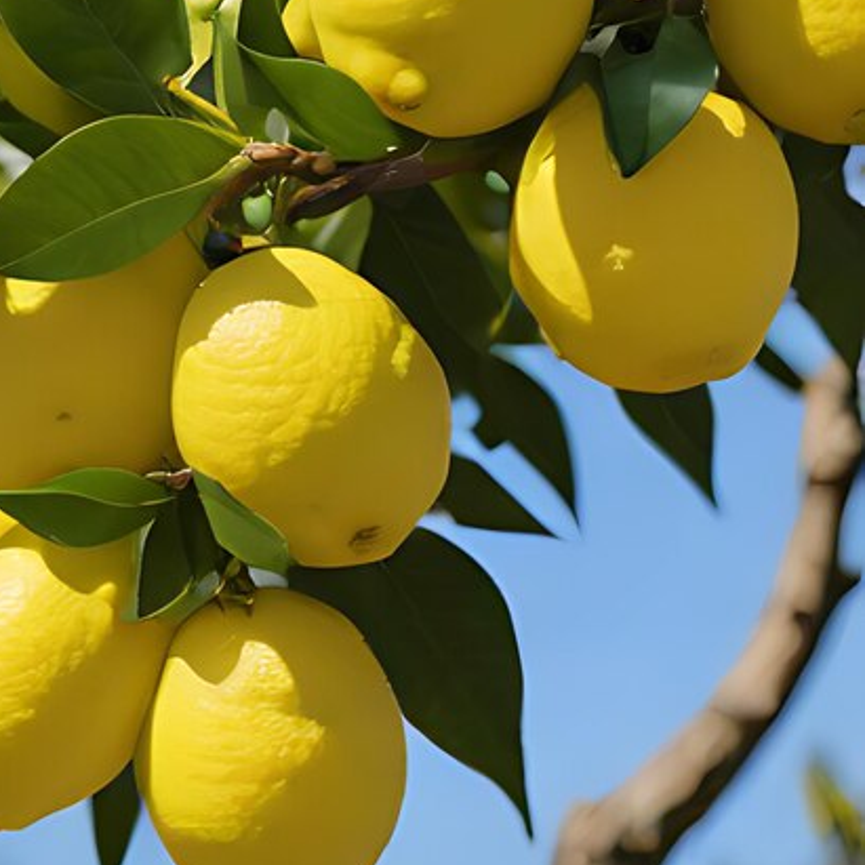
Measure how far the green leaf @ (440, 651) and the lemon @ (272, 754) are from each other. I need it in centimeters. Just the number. 9.2
